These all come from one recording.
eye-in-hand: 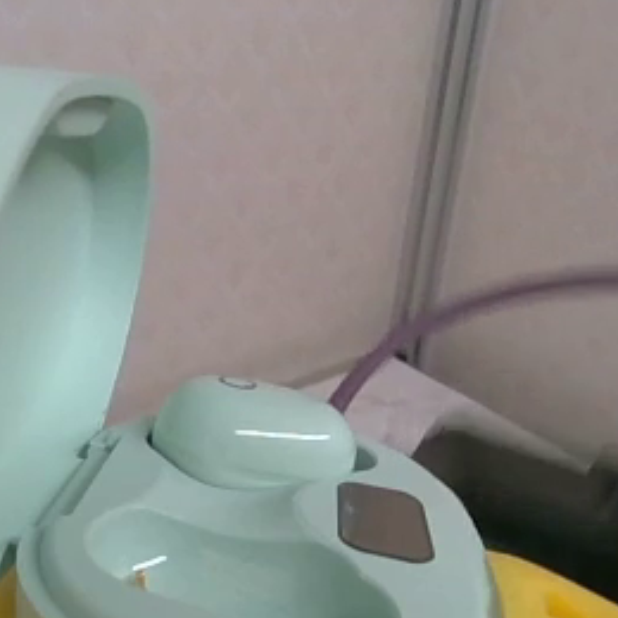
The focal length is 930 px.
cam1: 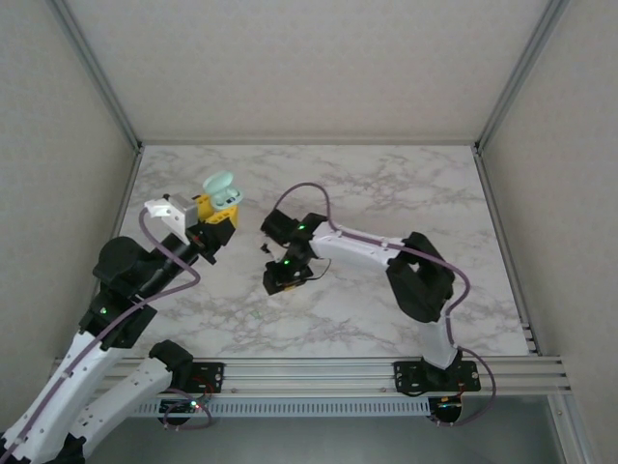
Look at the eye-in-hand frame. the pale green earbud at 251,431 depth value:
9.1 centimeters
